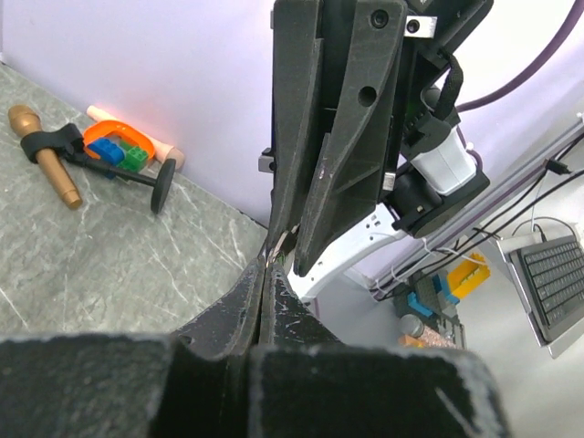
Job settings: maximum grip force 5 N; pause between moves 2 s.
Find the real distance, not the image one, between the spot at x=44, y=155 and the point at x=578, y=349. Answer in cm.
147.4 cm
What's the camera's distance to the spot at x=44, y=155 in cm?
68.1 cm
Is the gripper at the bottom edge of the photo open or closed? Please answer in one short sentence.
The gripper is closed.
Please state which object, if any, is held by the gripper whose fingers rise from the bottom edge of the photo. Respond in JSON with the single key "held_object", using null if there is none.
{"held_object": null}
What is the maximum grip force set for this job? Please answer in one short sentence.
The maximum grip force is 5 N.
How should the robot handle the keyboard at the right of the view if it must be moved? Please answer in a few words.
Grip its edges, avoiding the keys.
